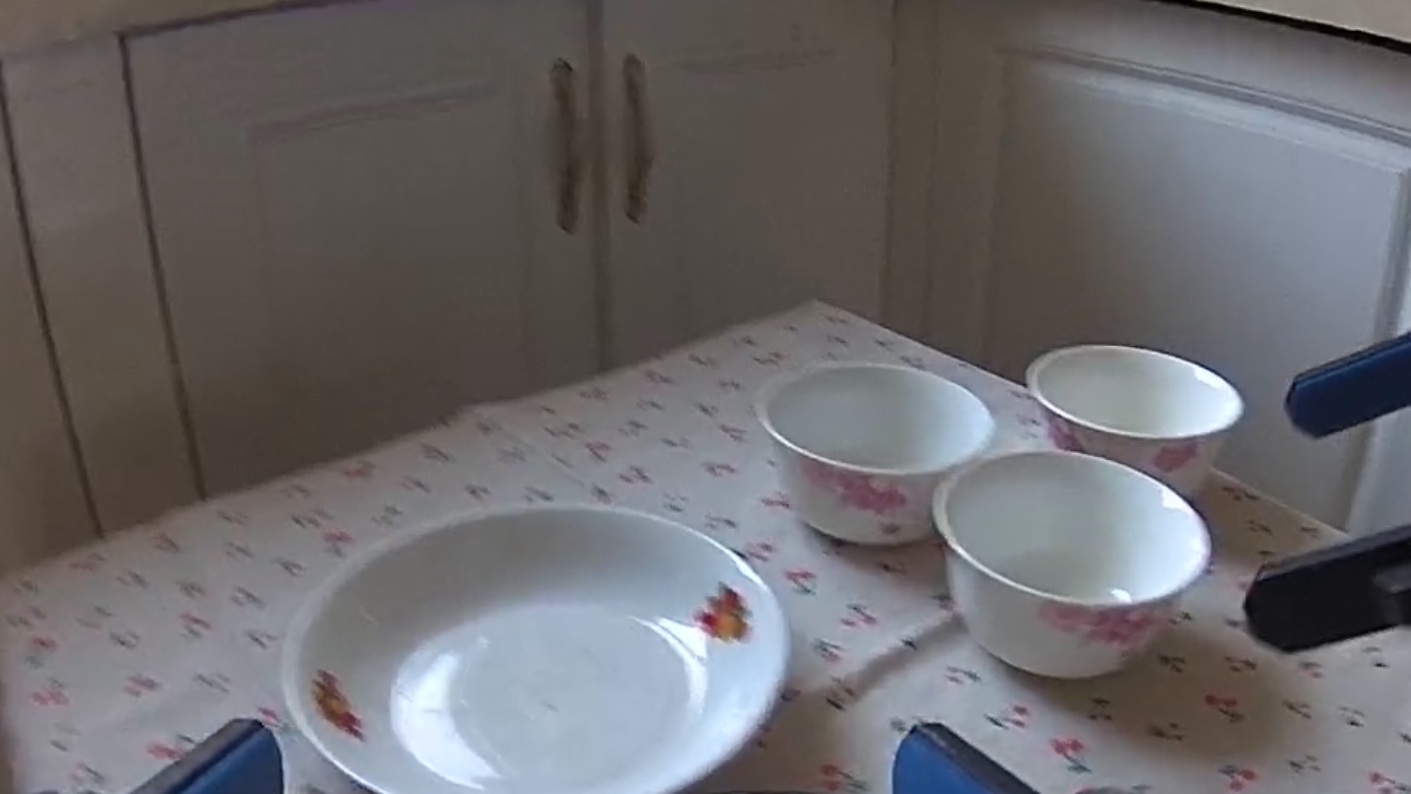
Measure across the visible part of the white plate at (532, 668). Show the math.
Actual size ≈ 18.3 cm
Opposite edges: (283, 667), (786, 667)
Apparent size = 786 − 283 = 503 px
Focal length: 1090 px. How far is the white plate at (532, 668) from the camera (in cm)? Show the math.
Depth = focal length × actual size / apparent size = 1090 × 18.3 / 503 = 39.7 cm
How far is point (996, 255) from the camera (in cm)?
104.6
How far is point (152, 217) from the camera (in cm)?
70.8
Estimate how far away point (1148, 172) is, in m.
0.868
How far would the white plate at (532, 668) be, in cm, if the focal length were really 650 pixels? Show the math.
Depth = focal length × actual size / apparent size = 650 × 18.3 / 503 = 23.6 cm
